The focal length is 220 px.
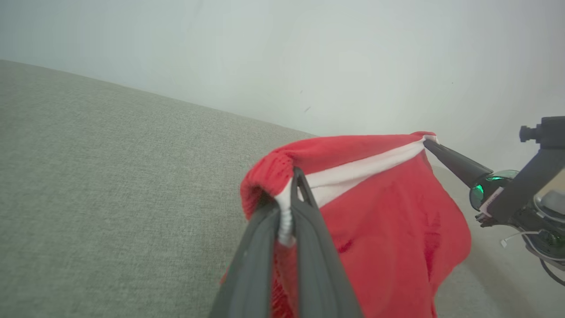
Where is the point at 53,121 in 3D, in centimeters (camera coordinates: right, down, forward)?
(-22.1, -4.6, 19.1)

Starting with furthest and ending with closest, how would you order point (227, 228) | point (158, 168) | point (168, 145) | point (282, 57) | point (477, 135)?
point (477, 135) → point (282, 57) → point (168, 145) → point (158, 168) → point (227, 228)

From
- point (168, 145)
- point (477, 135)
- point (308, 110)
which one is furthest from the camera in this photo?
point (477, 135)

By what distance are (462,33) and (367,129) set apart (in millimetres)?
331

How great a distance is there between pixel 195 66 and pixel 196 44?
0.040m

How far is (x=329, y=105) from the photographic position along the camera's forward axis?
550 mm

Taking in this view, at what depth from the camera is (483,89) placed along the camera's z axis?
63.6cm

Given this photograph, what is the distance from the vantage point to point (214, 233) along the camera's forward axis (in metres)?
0.164

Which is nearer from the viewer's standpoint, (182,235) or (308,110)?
(182,235)

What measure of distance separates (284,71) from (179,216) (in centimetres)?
41.4

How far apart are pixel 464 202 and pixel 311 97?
40.8 centimetres

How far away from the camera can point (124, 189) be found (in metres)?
0.164

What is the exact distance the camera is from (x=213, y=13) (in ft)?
1.271

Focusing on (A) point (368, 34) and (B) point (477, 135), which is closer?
(A) point (368, 34)

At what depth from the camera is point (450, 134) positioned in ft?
2.337

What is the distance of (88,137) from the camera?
7.53 inches

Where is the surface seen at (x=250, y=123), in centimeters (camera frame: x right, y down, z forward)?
(-5.6, -7.7, 35.8)

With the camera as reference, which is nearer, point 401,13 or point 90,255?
point 90,255

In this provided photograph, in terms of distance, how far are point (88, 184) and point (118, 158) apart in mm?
36

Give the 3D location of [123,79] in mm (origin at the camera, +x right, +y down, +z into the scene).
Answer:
(-319, -180, 411)

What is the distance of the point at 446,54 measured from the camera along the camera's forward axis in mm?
541

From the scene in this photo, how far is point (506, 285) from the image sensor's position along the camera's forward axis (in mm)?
260

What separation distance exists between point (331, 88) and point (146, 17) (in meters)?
0.406
